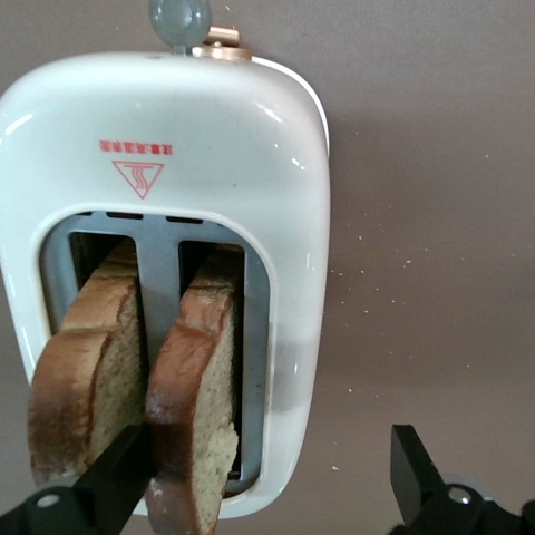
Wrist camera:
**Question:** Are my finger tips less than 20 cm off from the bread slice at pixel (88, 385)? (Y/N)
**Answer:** Y

